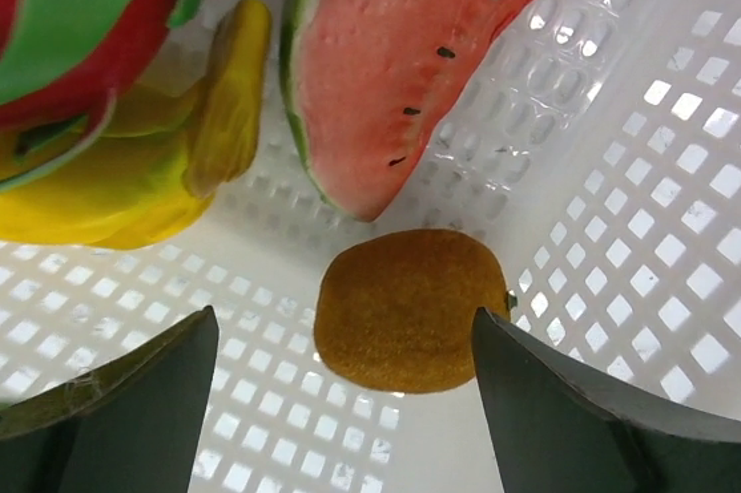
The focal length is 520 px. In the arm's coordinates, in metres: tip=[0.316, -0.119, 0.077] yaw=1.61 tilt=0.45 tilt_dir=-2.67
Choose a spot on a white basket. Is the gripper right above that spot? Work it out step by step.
White basket: pixel (604, 149)
Spot straight below the gripper: (358, 277)
Error right in the picture ≈ 0.074 m
Error up in the picture ≈ 0.041 m
Picture right, in the arm's axes = (cos(yaw), sin(yaw)) = (cos(1.61), sin(1.61)) = (-0.039, 0.999)
Picture up, in the arm's axes = (-sin(yaw), cos(yaw)) = (-0.999, -0.039)
Move = error right * picture right + error up * picture up = 0.074 * (-0.039, 0.999) + 0.041 * (-0.999, -0.039) = (-0.044, 0.072) m
New position = tip + move = (0.316, -0.119) + (-0.044, 0.072) = (0.272, -0.047) m
Length of the move = sqrt((-0.044)^2 + 0.072^2) = 0.084 m
Lined up (within 0.02 m)? 0.084 >= 0.02, so no
